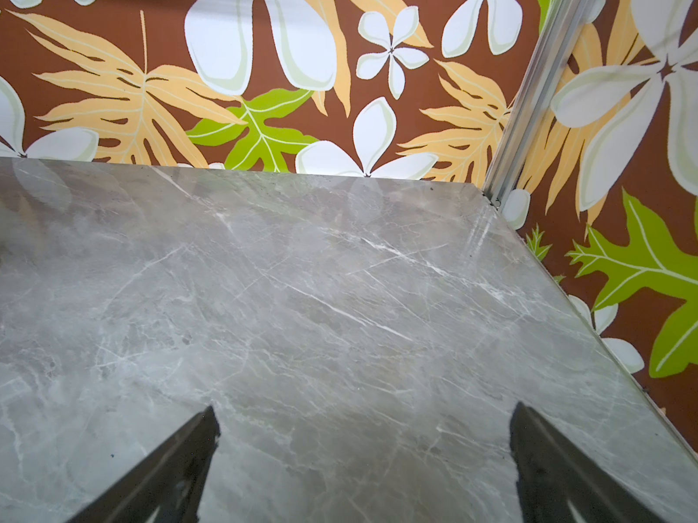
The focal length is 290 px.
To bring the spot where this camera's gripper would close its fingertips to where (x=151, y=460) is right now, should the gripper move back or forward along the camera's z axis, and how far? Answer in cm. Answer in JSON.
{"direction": "back", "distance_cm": 1.9}

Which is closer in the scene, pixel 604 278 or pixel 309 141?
pixel 604 278

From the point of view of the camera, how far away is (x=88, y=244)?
0.30 meters

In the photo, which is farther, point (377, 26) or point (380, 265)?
point (377, 26)

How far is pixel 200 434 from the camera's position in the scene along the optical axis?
91 mm

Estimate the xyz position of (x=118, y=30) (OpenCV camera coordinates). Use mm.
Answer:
(-275, -258, 358)

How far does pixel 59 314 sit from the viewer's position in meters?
0.24

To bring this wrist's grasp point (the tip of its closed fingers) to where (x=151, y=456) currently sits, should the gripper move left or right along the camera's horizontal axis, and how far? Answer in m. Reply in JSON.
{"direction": "left", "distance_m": 0.054}

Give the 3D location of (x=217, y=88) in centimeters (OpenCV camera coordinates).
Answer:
(-17.7, -21.7, 40.0)

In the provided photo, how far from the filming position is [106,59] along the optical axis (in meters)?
0.37

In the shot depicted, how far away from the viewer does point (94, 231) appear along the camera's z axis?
313 mm

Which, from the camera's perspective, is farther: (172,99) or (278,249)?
(172,99)

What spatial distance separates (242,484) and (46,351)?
0.558 feet

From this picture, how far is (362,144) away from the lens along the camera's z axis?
45.7 cm

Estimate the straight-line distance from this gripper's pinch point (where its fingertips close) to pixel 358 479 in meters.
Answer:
0.10

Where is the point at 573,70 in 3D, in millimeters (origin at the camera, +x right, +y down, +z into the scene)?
(289, -230, 369)

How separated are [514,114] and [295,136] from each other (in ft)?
1.09

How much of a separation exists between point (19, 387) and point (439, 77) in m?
0.51

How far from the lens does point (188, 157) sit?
45.2 centimetres

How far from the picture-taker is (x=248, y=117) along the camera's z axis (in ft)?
1.39

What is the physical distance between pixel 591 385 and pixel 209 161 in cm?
52.4

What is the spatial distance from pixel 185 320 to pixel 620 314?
42.6cm

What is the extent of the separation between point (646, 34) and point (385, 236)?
316 mm

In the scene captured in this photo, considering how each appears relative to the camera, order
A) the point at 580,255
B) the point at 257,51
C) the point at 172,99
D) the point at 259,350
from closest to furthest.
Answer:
the point at 259,350
the point at 580,255
the point at 257,51
the point at 172,99

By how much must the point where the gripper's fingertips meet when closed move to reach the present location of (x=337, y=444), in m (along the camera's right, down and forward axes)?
(-0.010, 0.056, 0.089)

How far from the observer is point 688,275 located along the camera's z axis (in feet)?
0.80

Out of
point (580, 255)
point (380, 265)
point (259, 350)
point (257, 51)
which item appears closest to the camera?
point (259, 350)
